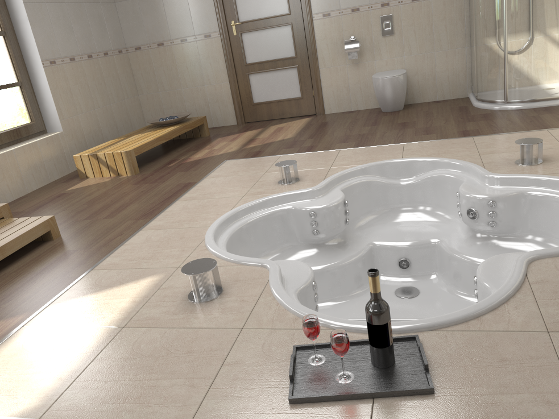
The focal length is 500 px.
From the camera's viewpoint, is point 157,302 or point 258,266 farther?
point 258,266

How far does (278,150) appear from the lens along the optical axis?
4385 mm

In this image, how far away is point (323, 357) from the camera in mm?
1576

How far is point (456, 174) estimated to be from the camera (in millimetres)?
3191

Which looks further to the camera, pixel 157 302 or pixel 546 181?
pixel 546 181

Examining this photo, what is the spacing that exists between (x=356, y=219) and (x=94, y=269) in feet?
5.70

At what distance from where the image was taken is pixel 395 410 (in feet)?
4.39

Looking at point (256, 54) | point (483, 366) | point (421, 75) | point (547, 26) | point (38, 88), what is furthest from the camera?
point (256, 54)

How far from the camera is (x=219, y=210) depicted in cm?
312

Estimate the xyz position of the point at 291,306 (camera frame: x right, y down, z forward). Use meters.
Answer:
(0.04, 0.36, 1.88)

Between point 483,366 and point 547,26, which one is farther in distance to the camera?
point 547,26

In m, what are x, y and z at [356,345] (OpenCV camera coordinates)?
(0.25, 0.43, 1.61)

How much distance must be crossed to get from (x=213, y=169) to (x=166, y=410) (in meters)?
2.80

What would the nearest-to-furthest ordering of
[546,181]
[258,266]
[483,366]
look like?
[483,366] < [258,266] < [546,181]

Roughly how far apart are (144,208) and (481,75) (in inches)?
128

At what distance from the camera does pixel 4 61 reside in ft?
14.8

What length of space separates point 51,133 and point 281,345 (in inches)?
158

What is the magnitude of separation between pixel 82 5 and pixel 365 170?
3724 mm

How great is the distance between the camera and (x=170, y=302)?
2.10 metres

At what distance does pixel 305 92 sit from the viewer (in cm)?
569

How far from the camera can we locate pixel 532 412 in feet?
4.13

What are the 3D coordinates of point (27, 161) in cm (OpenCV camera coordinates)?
(-222, -42, 443)

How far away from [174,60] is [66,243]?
3.50 m
